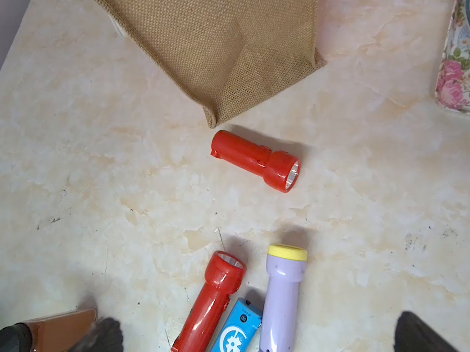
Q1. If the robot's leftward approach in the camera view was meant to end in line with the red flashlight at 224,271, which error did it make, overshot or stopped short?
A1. Stopped short.

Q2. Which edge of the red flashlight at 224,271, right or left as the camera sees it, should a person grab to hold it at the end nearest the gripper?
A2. Right.

